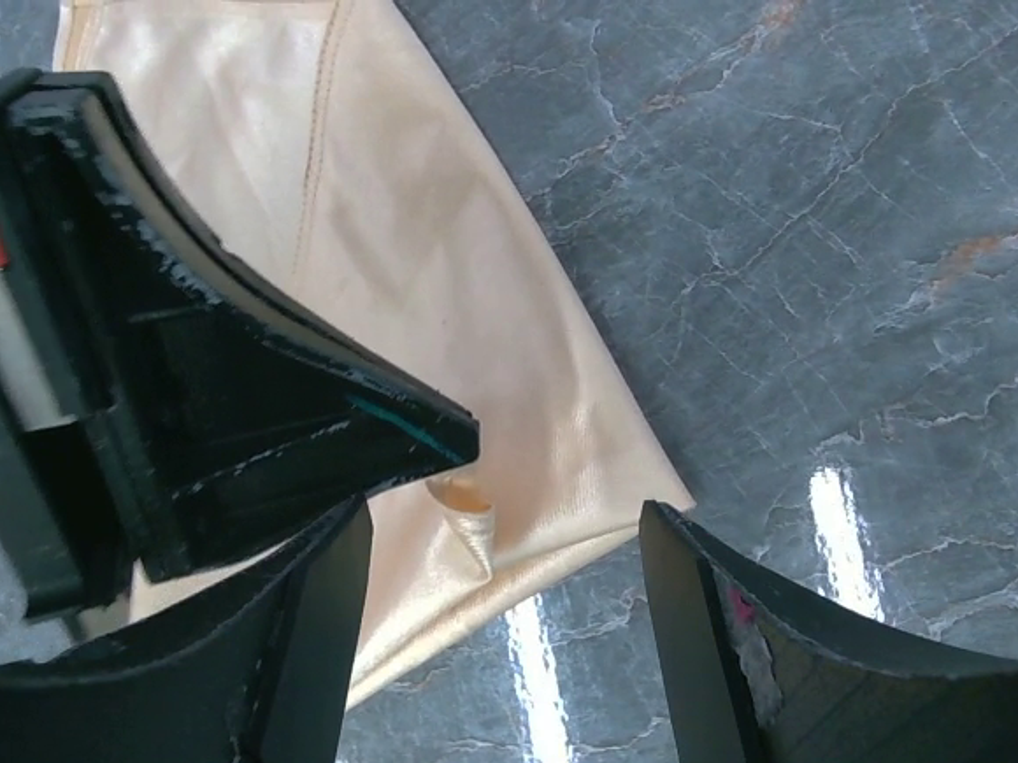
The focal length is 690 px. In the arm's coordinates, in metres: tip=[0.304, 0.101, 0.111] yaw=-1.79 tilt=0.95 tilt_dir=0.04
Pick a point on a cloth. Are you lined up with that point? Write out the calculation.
Cloth: at (308, 123)
Spot straight below the gripper: (598, 493)
Offset right in the picture: about -0.118 m
Offset up in the picture: about 0.149 m
Picture right, in the arm's axes = (cos(yaw), sin(yaw)) = (cos(-1.79), sin(-1.79)) = (-0.217, -0.976)
Picture up, in the arm's axes = (-sin(yaw), cos(yaw)) = (0.976, -0.217)
Move = offset right * picture right + offset up * picture up = -0.118 * (-0.217, -0.976) + 0.149 * (0.976, -0.217) = (0.171, 0.083) m
Target = tip + move = (0.304, 0.101) + (0.171, 0.083) = (0.475, 0.184) m
Distance to move = sqrt(0.171^2 + 0.083^2) = 0.190 m
Lined up (within 0.02 m)? 0.190 >= 0.02, so no
